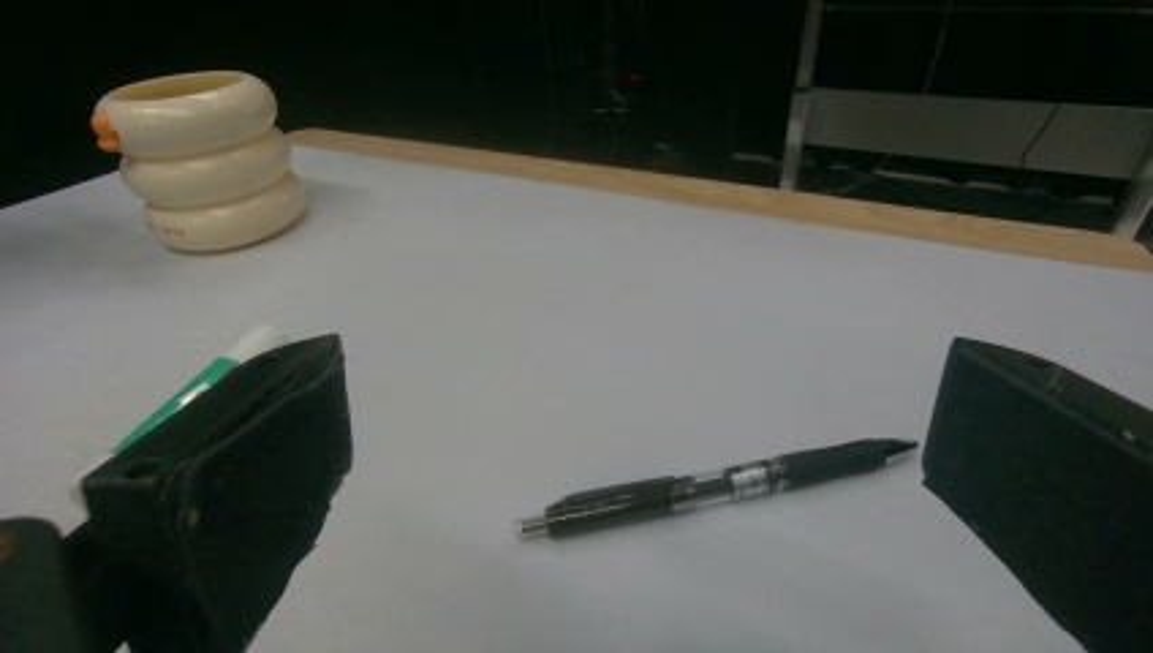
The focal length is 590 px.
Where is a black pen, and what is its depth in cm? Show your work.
Location: (591, 510)
Edge pixels: (514, 527), (914, 443)
Apparent span = sqrt((914 - 514)^2 + (527 - 443)^2) = 409 px
True span: about 14.7 cm
Distance from the camera = focal length * true span / apparent span = 590 * 14.7 / 409 = 21.2 cm
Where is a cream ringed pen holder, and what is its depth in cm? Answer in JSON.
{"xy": [197, 140], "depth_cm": 35.3}
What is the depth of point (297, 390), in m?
0.073
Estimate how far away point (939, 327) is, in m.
0.284
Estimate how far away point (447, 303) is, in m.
0.328
